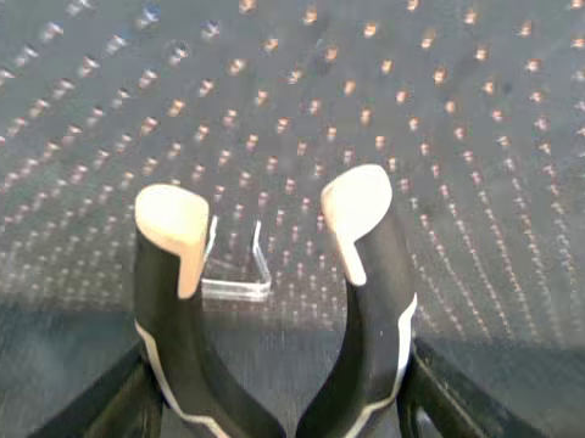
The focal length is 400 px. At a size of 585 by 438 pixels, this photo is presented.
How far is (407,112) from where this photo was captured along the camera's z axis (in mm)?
199

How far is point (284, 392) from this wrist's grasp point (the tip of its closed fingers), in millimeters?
234

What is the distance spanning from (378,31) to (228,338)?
25.2cm

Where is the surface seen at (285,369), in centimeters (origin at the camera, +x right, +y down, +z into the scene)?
(-0.6, 12.2, 31.9)

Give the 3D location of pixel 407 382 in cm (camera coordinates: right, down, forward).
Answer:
(2.4, 3.5, 8.5)

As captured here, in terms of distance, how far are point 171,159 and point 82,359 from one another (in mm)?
179

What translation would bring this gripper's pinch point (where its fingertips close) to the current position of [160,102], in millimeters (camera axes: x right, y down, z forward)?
(-58, -92, 90)

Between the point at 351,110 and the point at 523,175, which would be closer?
the point at 351,110

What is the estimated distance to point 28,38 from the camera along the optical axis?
0.524 feet

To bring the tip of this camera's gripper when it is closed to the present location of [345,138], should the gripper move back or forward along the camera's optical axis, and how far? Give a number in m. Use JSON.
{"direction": "forward", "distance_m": 0.111}

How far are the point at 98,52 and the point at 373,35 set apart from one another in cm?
11.9

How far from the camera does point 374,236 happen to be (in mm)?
72

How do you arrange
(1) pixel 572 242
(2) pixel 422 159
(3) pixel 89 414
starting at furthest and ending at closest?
(1) pixel 572 242 → (2) pixel 422 159 → (3) pixel 89 414

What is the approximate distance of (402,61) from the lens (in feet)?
0.59

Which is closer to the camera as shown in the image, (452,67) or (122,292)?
(452,67)

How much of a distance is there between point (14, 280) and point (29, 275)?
1.7cm

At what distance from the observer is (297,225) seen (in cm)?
25.4

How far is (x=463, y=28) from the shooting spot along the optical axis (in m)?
0.17

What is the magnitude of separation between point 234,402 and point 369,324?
0.04 m

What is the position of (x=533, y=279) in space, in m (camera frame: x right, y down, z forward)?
(0.182, 0.046, 0.309)

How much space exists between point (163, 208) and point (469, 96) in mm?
174

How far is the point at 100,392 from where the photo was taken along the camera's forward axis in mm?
74

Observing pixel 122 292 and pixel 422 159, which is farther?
pixel 122 292

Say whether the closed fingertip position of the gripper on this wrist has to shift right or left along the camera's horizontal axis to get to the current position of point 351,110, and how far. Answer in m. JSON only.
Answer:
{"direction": "right", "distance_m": 0.034}

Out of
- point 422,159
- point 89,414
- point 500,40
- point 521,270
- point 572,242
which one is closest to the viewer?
point 89,414

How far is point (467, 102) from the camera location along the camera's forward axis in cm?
19.7

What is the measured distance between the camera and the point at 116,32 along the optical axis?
6.33 inches
